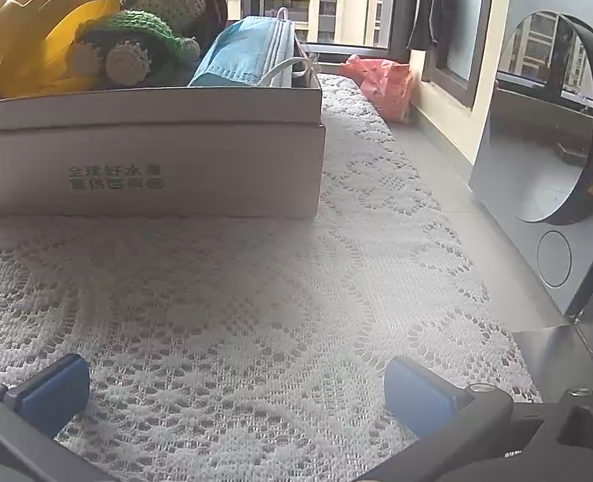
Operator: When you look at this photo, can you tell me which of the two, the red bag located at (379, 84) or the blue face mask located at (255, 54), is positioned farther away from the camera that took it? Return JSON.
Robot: {"estimate": "red bag"}
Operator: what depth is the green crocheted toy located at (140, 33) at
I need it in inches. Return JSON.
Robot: {"estimate_in": 8.4}
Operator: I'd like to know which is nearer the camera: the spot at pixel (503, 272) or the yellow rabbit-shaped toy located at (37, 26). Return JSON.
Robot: {"estimate": "yellow rabbit-shaped toy located at (37, 26)"}
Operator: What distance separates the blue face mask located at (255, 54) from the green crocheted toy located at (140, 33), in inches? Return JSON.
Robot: {"estimate_in": 2.6}
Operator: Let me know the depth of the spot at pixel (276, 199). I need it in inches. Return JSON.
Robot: {"estimate_in": 8.8}
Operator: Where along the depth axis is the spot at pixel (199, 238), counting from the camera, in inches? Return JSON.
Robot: {"estimate_in": 8.4}
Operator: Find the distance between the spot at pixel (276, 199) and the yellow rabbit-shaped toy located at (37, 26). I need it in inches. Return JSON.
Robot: {"estimate_in": 6.1}
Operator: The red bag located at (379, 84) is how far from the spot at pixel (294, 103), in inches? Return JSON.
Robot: {"estimate_in": 69.5}
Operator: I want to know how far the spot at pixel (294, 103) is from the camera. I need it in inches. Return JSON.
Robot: {"estimate_in": 7.8}
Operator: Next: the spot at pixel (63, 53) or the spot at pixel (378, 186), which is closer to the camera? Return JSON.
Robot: {"estimate": "spot at pixel (63, 53)"}
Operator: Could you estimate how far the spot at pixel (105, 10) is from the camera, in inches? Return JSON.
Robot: {"estimate_in": 8.3}
